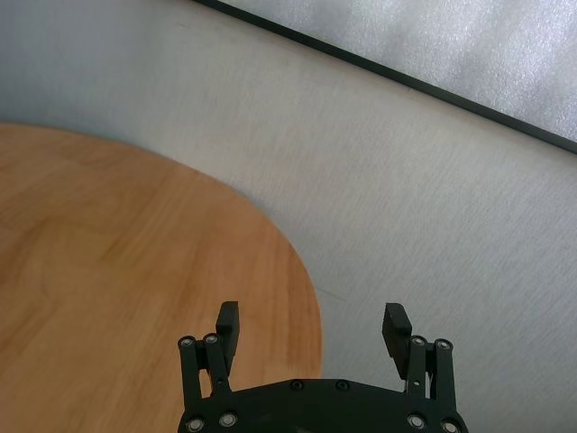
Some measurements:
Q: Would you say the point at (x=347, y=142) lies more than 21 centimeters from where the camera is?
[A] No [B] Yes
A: B
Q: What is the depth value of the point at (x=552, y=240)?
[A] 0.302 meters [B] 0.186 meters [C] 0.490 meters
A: C
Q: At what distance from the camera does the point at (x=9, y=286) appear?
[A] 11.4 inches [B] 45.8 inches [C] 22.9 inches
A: A
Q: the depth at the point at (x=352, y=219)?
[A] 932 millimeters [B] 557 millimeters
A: B
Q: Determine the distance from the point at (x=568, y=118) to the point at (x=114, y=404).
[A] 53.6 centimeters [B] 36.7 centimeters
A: A
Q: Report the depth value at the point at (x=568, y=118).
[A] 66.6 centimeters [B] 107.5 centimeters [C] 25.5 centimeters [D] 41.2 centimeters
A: D
